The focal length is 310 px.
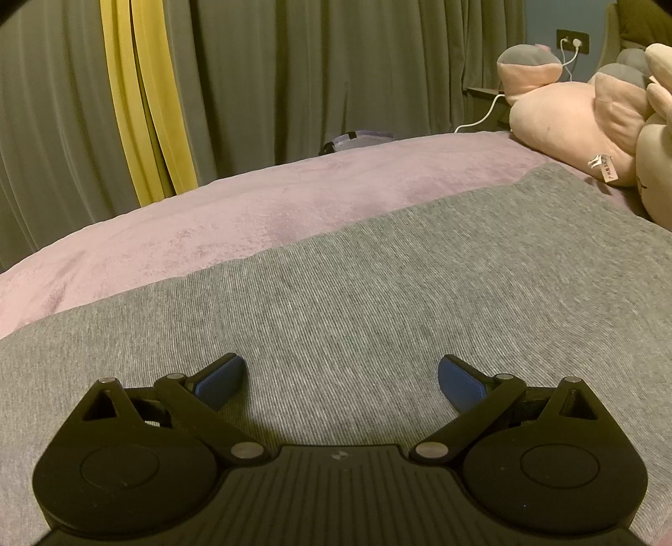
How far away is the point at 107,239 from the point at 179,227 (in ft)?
0.35

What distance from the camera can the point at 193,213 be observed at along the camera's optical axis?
0.919ft

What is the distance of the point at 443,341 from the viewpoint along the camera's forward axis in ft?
0.47

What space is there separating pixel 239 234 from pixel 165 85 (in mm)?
929

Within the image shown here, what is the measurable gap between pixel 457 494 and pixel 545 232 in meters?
0.21

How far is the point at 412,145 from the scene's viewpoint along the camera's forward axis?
374 millimetres

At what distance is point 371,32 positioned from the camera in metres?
0.82

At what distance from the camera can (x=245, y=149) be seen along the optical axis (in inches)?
37.96

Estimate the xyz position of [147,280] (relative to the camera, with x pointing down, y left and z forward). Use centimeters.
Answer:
(-0.6, 14.5, 20.2)

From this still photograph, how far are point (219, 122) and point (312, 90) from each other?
0.33m

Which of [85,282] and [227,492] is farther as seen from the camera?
[85,282]

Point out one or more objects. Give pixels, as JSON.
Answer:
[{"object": "flat pants", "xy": [378, 286]}]

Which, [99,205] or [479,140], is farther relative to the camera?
[99,205]

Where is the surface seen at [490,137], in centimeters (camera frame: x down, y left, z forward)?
(-23.1, -23.0, 40.3)

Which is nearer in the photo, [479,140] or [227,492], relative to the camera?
[227,492]

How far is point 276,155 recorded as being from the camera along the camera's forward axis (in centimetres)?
102.9

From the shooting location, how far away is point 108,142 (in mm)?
752

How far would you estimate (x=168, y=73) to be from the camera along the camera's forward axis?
713 mm
